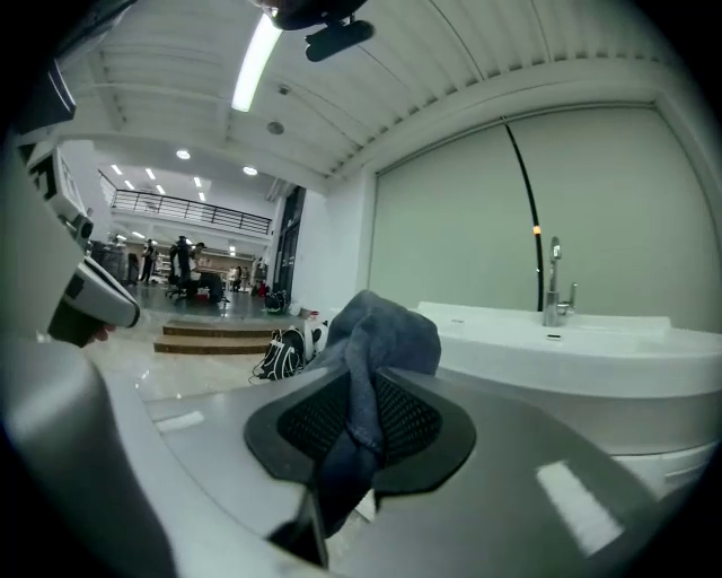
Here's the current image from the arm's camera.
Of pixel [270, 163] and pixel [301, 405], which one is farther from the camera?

pixel [270, 163]

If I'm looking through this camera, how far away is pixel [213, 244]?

4.86 m

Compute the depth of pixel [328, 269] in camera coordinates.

2.55 m

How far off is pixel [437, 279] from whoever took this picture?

1.44 m

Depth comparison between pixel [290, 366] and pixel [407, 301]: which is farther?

pixel [407, 301]

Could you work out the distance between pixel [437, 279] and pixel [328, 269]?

1.63 m

